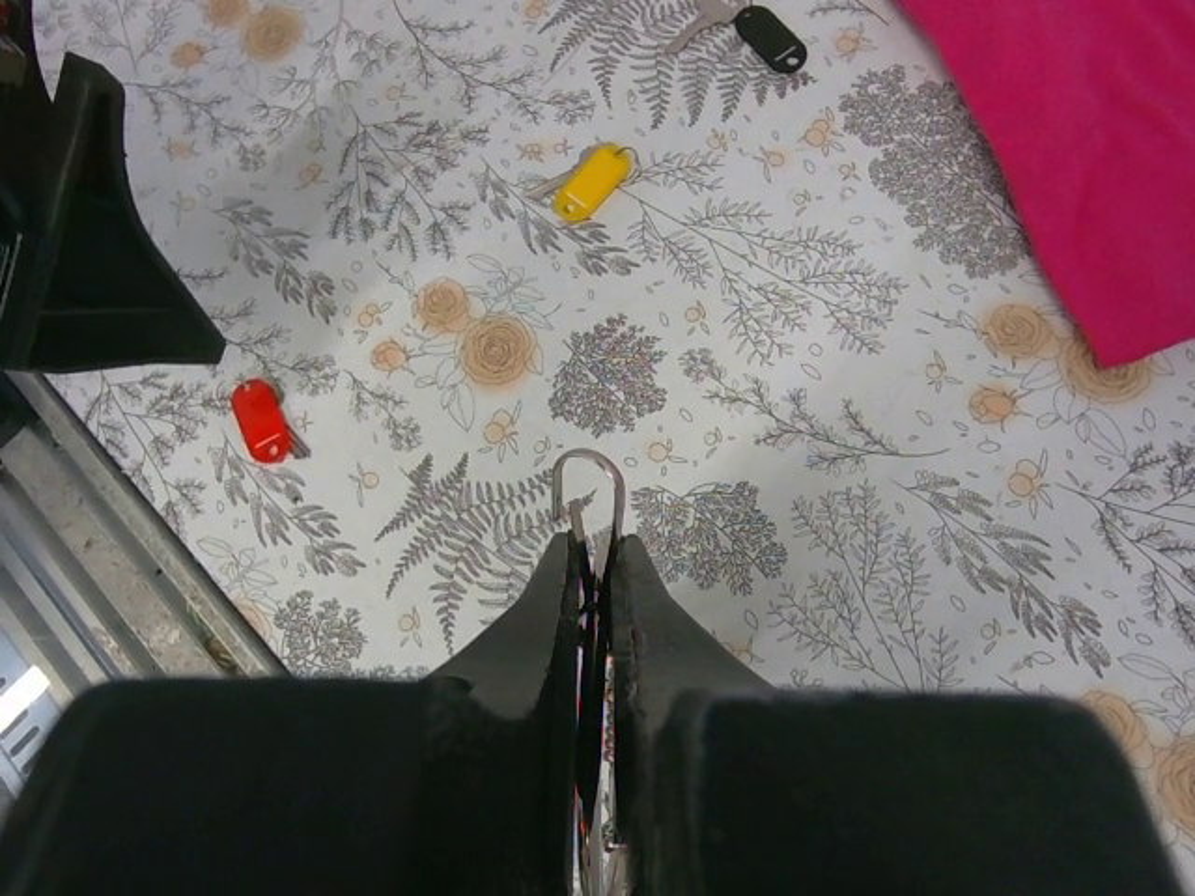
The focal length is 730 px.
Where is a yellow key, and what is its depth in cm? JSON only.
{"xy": [590, 185], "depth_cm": 38.2}
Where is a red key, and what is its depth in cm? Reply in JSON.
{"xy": [254, 400], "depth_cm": 37.6}
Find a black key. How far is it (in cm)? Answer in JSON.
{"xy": [770, 28], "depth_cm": 39.3}
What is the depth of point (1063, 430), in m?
0.329
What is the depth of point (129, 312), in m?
0.263
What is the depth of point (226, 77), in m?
0.437
